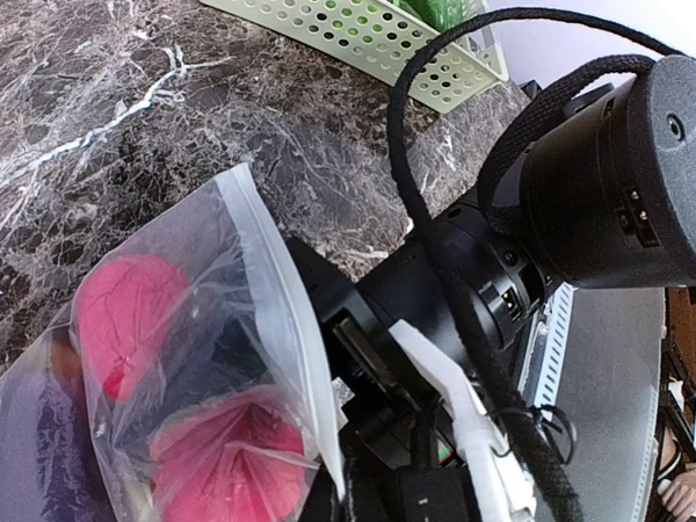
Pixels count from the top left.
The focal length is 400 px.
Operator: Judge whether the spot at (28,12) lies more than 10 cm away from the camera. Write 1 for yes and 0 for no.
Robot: 1
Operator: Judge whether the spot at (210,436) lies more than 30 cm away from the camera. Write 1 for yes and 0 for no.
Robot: 0
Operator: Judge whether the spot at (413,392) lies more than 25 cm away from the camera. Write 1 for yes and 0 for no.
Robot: 0
